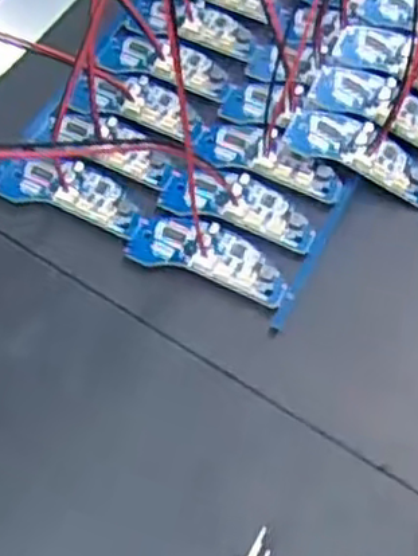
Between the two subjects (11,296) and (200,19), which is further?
(200,19)

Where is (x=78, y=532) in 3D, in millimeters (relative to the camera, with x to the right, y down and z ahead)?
(-44, 85, 313)

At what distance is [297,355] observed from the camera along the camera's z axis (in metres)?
0.330

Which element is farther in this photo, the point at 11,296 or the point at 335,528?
the point at 11,296

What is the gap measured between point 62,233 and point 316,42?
0.146m

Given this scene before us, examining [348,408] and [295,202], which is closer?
[348,408]

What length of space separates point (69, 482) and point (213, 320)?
3.04 inches

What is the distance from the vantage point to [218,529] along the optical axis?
309 millimetres

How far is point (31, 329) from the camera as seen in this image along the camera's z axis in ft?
1.133

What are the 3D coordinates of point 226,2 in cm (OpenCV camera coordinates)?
(0.8, -13.3, 40.6)

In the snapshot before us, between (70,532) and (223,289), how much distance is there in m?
0.102

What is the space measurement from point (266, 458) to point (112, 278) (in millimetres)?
92

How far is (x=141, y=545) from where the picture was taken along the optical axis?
12.20 inches

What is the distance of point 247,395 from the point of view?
32.7cm

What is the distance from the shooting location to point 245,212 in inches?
13.87

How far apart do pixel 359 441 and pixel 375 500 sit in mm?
20

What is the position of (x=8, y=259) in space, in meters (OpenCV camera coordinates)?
(-0.081, -0.008, 0.356)

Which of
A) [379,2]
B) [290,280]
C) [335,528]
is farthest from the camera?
[379,2]

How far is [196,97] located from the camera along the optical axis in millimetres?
384

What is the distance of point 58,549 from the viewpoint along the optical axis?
311 mm

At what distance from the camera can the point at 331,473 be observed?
0.313 meters

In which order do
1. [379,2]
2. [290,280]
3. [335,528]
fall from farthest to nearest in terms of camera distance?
1. [379,2]
2. [290,280]
3. [335,528]

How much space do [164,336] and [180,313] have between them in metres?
0.011
